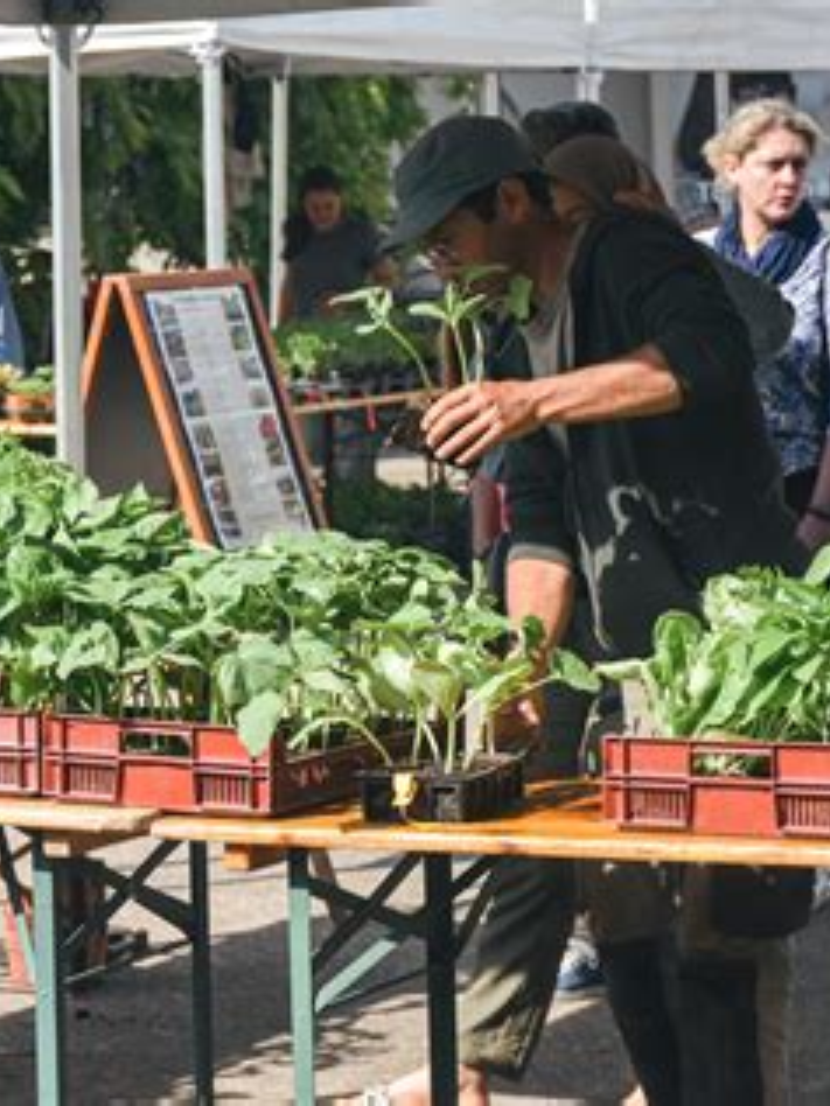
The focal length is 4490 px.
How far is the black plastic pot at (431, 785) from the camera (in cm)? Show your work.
Edge pixels: (359, 802), (523, 782)
Physical size ≈ 23.5 cm
Size in pixels = √((523 − 359)² + (802 − 782)²) = 165 px
Distance from the camera = focal length × physical size ÷ size in pixels = 4490 × 23.5 ÷ 165 = 639.5 cm
